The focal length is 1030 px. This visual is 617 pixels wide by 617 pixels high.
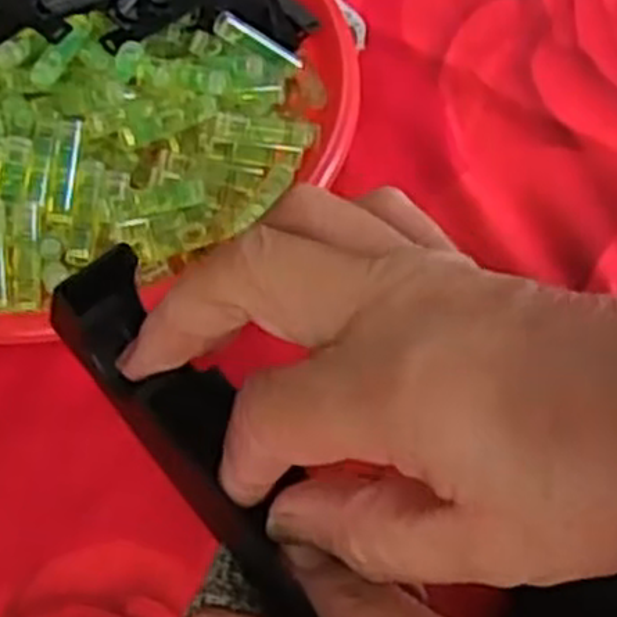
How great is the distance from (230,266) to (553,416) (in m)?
0.08

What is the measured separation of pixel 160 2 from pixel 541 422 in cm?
24.9

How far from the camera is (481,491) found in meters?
0.22

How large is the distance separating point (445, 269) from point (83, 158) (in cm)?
18.7

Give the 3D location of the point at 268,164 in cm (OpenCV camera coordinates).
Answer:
(-1.6, -5.5, 39.4)

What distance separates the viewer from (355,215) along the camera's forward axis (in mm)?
260

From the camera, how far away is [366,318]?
9.34 inches

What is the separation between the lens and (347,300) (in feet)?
0.79

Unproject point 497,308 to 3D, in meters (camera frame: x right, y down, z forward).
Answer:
(0.043, 0.000, 0.238)

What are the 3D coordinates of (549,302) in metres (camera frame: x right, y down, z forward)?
(0.056, -0.001, 0.244)

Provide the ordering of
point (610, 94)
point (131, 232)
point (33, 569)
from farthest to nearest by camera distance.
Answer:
point (610, 94)
point (131, 232)
point (33, 569)

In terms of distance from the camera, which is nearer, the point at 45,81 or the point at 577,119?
the point at 45,81

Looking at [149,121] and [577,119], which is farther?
[577,119]

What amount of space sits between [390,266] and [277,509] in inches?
2.72

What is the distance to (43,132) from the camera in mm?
382

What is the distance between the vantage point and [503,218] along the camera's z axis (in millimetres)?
426

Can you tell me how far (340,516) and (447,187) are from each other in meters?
0.21

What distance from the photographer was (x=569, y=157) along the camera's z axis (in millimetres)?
441

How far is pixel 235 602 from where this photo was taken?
265mm

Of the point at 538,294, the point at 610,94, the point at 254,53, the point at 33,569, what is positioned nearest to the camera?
the point at 538,294

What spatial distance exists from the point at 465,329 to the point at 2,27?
0.795ft

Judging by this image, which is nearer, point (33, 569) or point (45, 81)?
point (33, 569)

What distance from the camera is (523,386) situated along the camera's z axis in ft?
0.73
